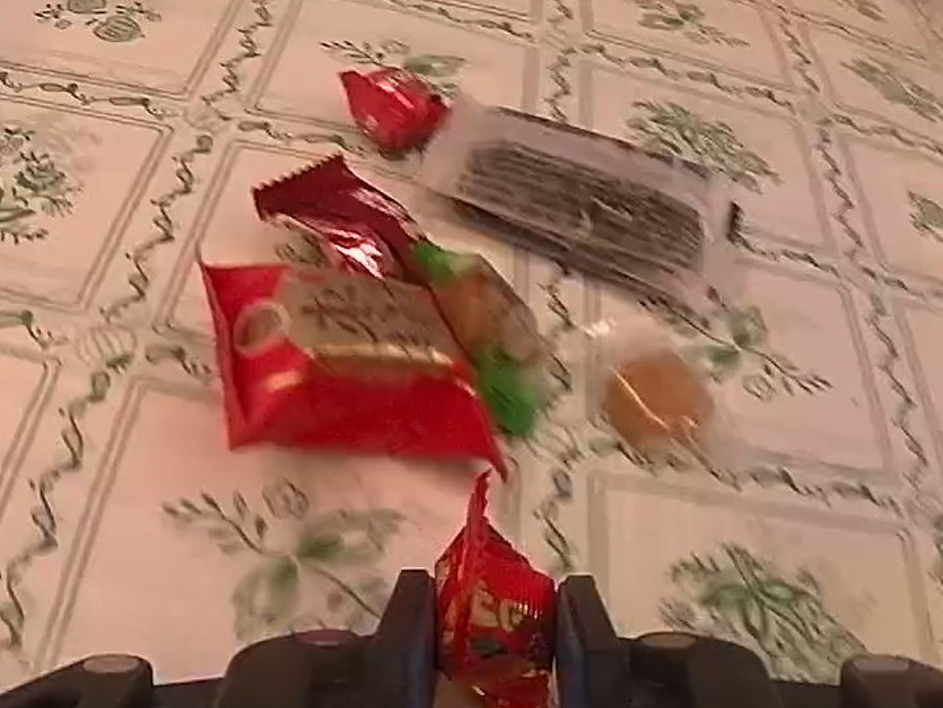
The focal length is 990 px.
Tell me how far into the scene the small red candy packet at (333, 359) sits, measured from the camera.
The depth is 17.7 cm.

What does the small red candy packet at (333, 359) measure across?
3.5 cm, roughly.

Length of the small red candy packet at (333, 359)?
It's about 4.9 cm long.

